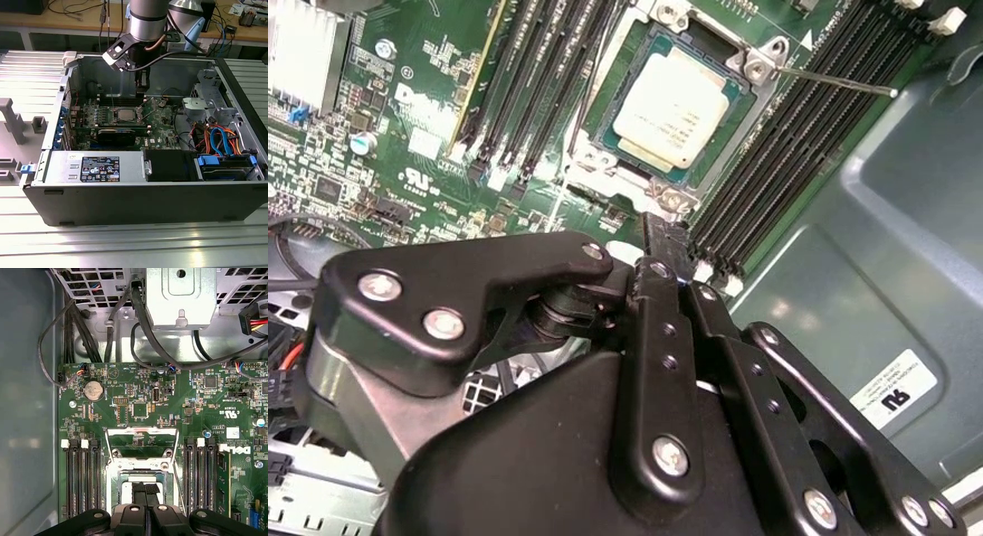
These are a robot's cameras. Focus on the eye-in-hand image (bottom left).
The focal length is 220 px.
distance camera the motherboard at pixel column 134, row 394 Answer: 235 mm
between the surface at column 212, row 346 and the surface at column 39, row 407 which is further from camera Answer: the surface at column 212, row 346
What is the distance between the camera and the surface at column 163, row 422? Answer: 233 mm
